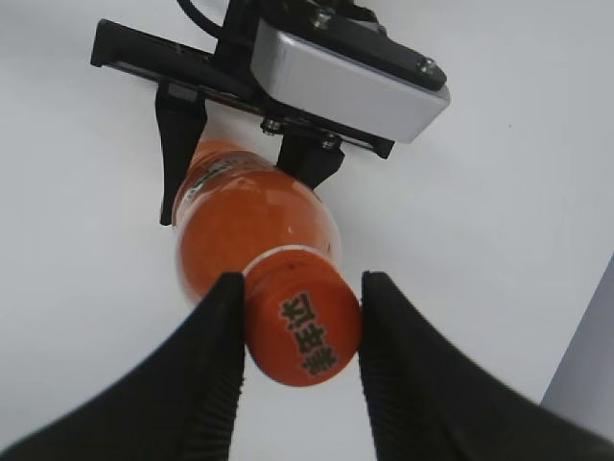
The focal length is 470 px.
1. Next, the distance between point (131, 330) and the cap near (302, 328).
Approx. 0.265 m
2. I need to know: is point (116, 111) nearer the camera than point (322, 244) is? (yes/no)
No
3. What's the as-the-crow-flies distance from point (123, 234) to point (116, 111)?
Approx. 0.083 m
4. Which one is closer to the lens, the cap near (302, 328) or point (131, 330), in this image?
The cap near (302, 328)
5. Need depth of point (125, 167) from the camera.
Approx. 0.320 m
